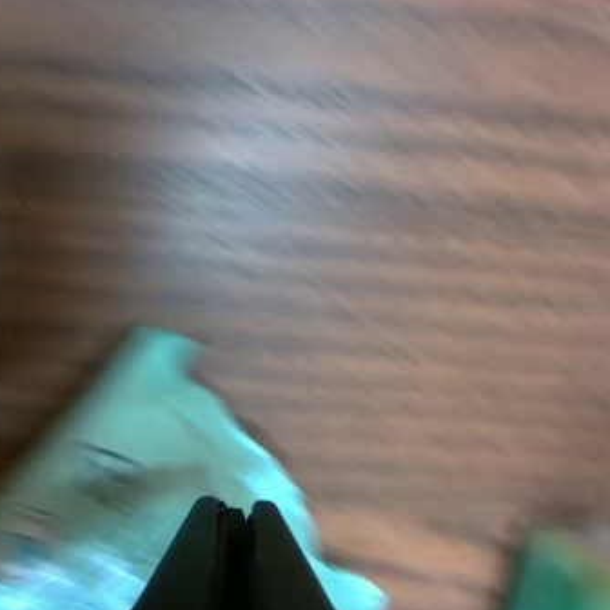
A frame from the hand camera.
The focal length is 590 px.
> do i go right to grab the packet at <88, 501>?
nope
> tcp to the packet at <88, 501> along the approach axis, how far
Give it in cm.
2.0 centimeters
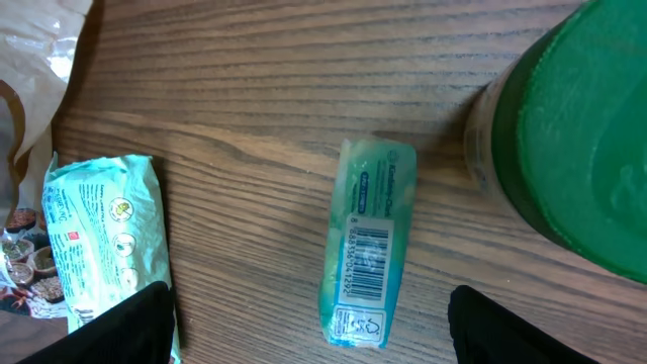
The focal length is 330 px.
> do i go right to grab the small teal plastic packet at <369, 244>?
yep
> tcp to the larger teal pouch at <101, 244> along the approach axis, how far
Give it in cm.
7.6 centimeters
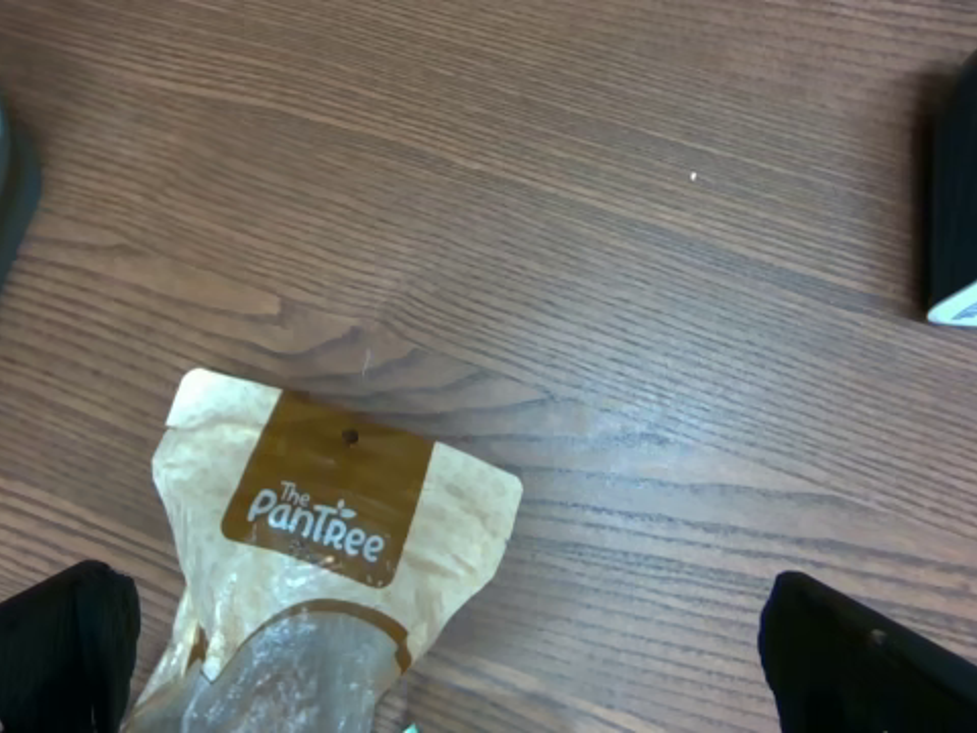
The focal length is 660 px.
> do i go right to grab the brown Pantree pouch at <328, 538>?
nope
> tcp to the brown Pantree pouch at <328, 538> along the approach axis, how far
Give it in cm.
12.6 centimeters
